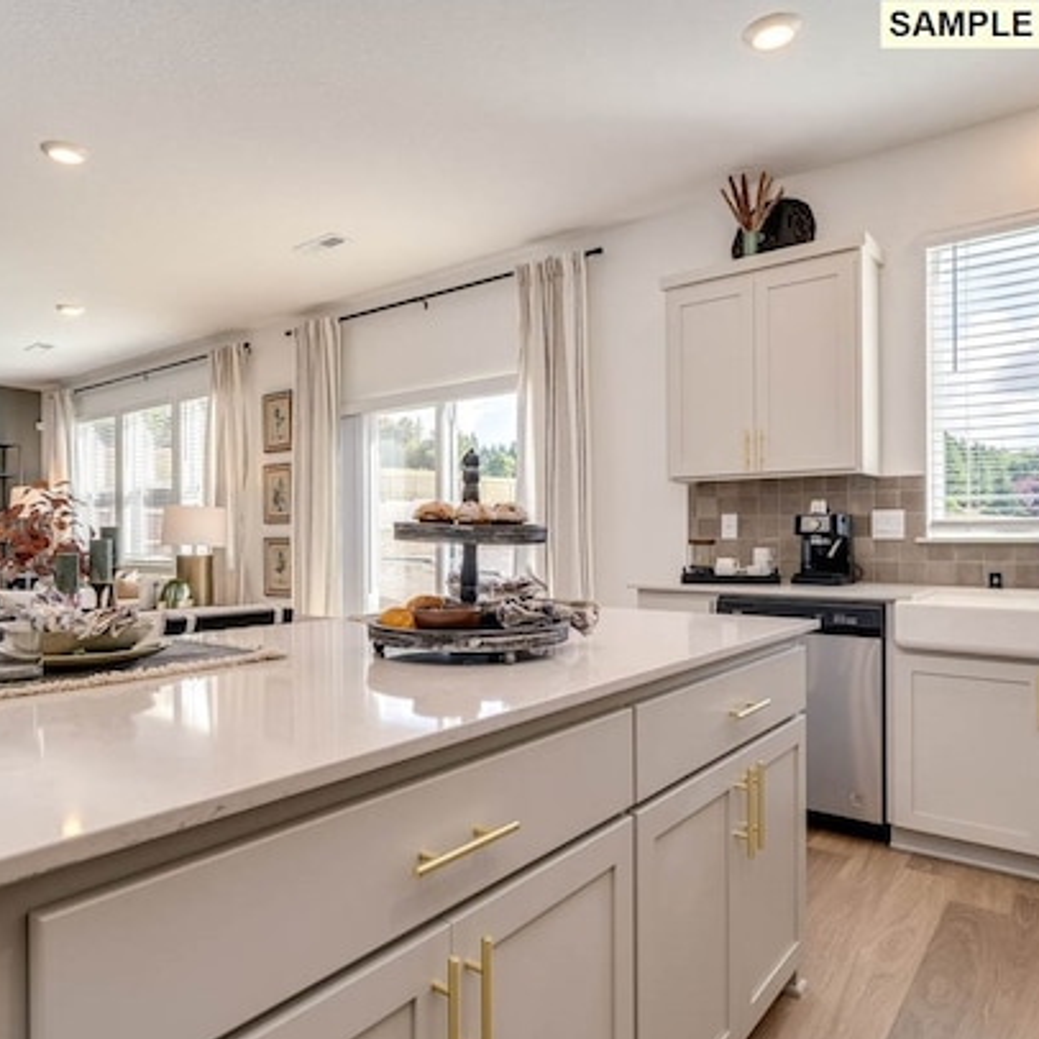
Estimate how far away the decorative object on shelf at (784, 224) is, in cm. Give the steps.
Edges: (761, 227), (817, 227)
Physical size ≈ 24.0 cm
Apparent size = 817 - 761 = 56 px
Focal length ≈ 820 px
Depth = focal length · physical size / apparent size = 820 · 24.0 / 56 = 351.4 cm
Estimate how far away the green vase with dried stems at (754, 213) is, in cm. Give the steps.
Edges: (748, 171), (748, 257)
Physical size ≈ 36.8 cm
Apparent size = 257 - 171 = 86 px
Depth = focal length · physical size / apparent size = 820 · 36.8 / 86 = 350.9 cm
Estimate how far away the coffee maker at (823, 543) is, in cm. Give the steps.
Edges: (823, 511), (823, 584)
Physical size ≈ 29.7 cm
Apparent size = 584 - 511 = 73 px
Depth = focal length · physical size / apparent size = 820 · 29.7 / 73 = 333.6 cm
